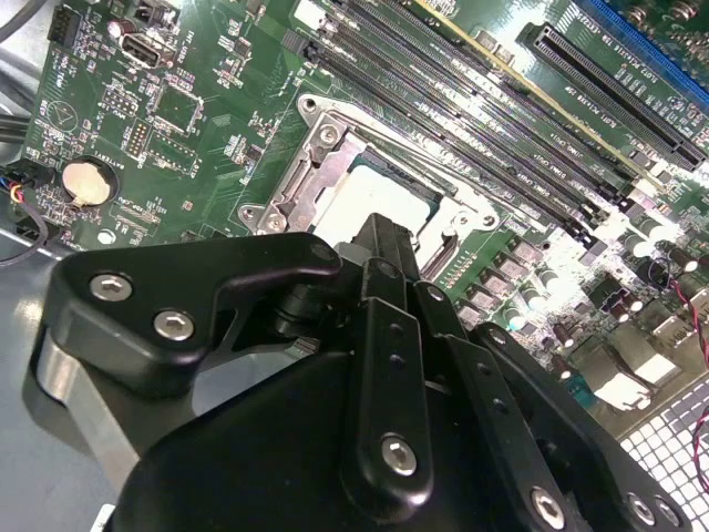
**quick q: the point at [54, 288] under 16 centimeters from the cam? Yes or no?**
Yes.

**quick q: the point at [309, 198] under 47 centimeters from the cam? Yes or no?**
Yes.

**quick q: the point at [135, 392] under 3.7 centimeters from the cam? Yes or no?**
No.

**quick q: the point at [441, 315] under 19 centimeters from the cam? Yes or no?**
Yes.

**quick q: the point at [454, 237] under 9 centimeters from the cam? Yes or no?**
No.

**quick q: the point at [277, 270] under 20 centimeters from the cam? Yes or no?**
Yes.

